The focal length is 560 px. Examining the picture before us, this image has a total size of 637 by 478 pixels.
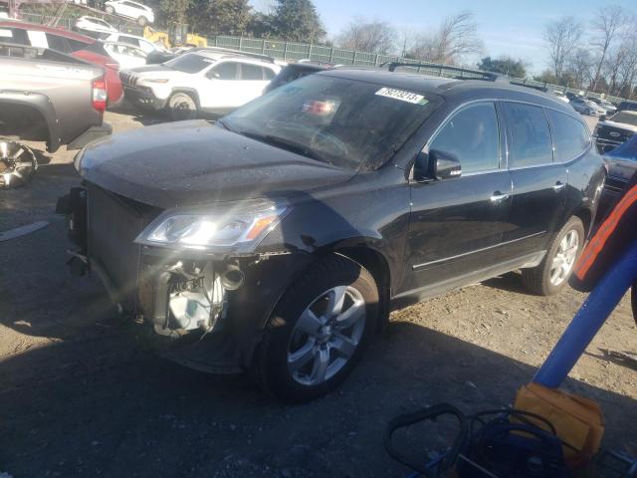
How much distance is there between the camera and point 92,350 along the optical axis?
3461 mm

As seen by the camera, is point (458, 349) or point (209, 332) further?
point (458, 349)

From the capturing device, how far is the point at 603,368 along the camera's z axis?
13.5ft

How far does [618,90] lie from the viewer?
68125mm

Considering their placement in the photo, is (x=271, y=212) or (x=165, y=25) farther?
(x=165, y=25)

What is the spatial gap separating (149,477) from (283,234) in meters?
1.26

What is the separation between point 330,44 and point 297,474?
173 ft

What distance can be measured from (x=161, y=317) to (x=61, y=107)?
467 centimetres

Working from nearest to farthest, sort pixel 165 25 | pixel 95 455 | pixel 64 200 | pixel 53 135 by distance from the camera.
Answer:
pixel 95 455 < pixel 64 200 < pixel 53 135 < pixel 165 25

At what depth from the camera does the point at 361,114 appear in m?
3.79

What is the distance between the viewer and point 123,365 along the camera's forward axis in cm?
333

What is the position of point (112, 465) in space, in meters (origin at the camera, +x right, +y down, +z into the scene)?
(-0.94, 1.03, 2.56)

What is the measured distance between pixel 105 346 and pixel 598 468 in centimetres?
284

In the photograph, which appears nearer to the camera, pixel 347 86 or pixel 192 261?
pixel 192 261

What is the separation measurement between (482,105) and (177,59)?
1140 cm

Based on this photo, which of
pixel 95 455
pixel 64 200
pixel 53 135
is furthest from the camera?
pixel 53 135

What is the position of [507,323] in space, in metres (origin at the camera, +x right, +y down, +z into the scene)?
(1.56, 0.70, 4.67)

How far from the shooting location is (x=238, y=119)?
425 cm

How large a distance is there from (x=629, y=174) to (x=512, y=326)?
12.8ft

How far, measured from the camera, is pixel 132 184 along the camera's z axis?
2.87m

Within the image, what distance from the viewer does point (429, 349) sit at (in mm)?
4020

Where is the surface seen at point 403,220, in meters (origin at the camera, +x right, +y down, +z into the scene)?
(0.50, -0.11, 3.33)

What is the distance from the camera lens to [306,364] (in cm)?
315
